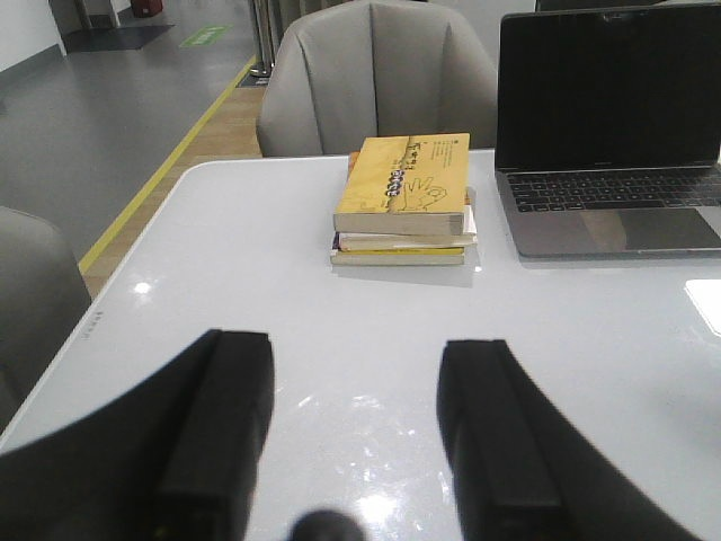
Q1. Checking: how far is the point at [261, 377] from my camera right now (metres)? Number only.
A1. 0.099

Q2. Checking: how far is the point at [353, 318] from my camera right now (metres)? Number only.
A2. 0.565

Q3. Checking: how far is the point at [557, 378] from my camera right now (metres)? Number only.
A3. 0.482

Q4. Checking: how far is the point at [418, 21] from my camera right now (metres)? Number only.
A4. 1.080

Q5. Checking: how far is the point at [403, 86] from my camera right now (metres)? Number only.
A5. 1.114

